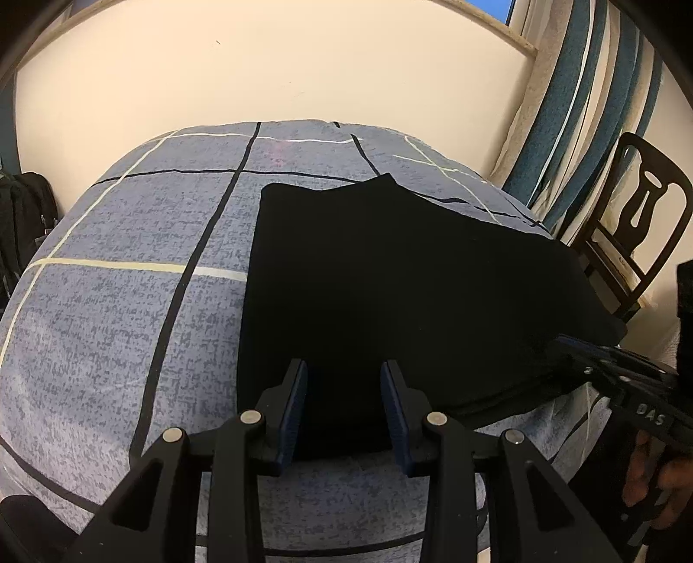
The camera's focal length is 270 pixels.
blue checked bedcover pixel: (130, 303)
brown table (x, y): not in view
depth of the point at (346, 96): 51.2 cm
